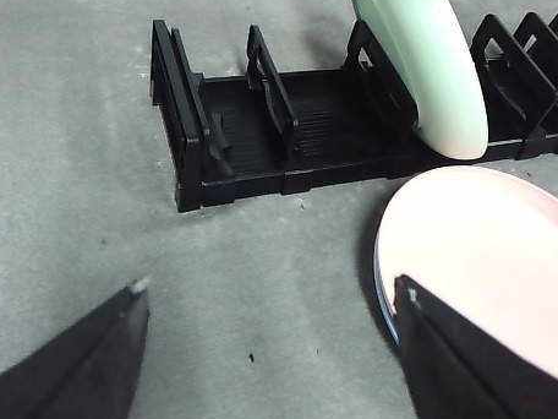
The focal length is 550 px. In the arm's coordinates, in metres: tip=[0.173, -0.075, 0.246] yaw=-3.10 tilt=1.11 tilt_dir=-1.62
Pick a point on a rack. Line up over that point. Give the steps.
Rack: at (289, 125)
Where the gripper would land: below the image
Error right in the image ≈ 0.037 m
Error up in the image ≈ 0.218 m
Image right, in the arm's axes = (cos(yaw), sin(yaw)) = (cos(-3.10), sin(-3.10)) = (-0.999, -0.042)
Image up, in the arm's axes = (-sin(yaw), cos(yaw)) = (0.042, -0.999)
Move = error right × image right + error up × image up = 0.037 × (-0.999, -0.042) + 0.218 × (0.042, -0.999) = (-0.028, -0.219) m
Goal = tip + move = (0.173, -0.075) + (-0.028, -0.219) = (0.145, -0.294) m
Length of the move = √((-0.028)² + (-0.219)²) = 0.221 m
Lined up before the move (within 0.02 m)? 0.221 ≥ 0.02, so no
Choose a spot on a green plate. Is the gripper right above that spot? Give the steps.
Green plate: at (416, 32)
Where the gripper would land: below the image
Error right in the image ≈ 0.100 m
Error up in the image ≈ 0.226 m
Image right, in the arm's axes = (cos(yaw), sin(yaw)) = (cos(-3.10), sin(-3.10)) = (-0.999, -0.042)
Image up, in the arm's axes = (-sin(yaw), cos(yaw)) = (0.042, -0.999)
Move = error right × image right + error up × image up = 0.100 × (-0.999, -0.042) + 0.226 × (0.042, -0.999) = (-0.090, -0.230) m
Goal = tip + move = (0.173, -0.075) + (-0.090, -0.230) = (0.083, -0.305) m
Length of the move = √((-0.090)² + (-0.230)²) = 0.247 m
Lined up (within 0.02 m)? 0.247 ≥ 0.02, so no
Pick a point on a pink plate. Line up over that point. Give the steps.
Pink plate: at (517, 277)
Where the gripper would land: below the image
Error right in the image ≈ 0.219 m
Error up in the image ≈ 0.153 m
Image right, in the arm's axes = (cos(yaw), sin(yaw)) = (cos(-3.10), sin(-3.10)) = (-0.999, -0.042)
Image up, in the arm's axes = (-sin(yaw), cos(yaw)) = (0.042, -0.999)
Move = error right × image right + error up × image up = 0.219 × (-0.999, -0.042) + 0.153 × (0.042, -0.999) = (-0.212, -0.162) m
Goal = tip + move = (0.173, -0.075) + (-0.212, -0.162) = (-0.039, -0.237) m
Length of the move = √((-0.212)² + (-0.162)²) = 0.267 m
Lined up before the move (within 0.02 m)? 0.267 ≥ 0.02, so no
